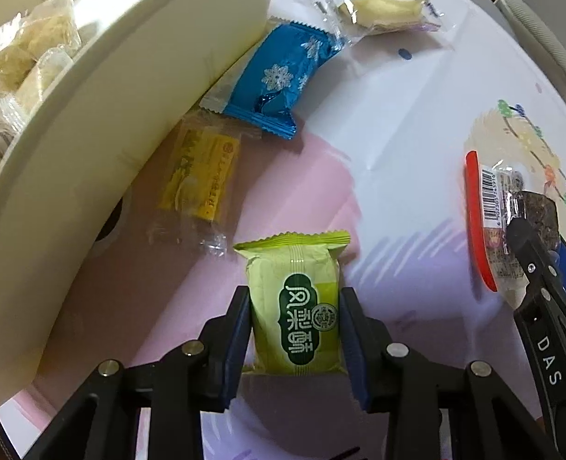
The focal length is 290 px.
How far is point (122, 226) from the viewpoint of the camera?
0.414 feet

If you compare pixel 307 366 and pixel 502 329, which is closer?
pixel 307 366

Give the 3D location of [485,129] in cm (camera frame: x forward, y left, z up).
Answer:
(15.2, -14.0, 6.9)

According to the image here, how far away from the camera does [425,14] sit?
0.403 feet

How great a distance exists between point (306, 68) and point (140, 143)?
86mm

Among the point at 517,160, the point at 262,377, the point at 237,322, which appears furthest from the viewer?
the point at 517,160

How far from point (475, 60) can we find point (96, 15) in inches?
11.57

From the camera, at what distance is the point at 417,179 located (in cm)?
14.3

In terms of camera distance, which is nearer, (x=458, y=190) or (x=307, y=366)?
(x=307, y=366)

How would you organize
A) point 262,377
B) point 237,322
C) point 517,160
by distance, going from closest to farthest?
point 237,322
point 262,377
point 517,160

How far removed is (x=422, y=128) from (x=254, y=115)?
0.320 ft

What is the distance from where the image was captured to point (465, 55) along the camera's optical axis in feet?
0.516

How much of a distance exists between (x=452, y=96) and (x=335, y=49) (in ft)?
0.290

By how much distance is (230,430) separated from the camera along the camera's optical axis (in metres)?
0.123

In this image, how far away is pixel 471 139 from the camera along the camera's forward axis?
0.491 ft

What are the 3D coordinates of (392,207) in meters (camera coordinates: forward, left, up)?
(0.140, -0.056, 0.011)

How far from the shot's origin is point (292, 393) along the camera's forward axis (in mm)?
128

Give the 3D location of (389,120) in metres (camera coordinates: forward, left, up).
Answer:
(0.144, -0.059, 0.061)

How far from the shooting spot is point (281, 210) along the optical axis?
0.134 m

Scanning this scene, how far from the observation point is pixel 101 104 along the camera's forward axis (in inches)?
2.84

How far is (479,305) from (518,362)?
7.9 centimetres

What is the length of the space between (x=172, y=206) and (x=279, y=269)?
0.060 metres
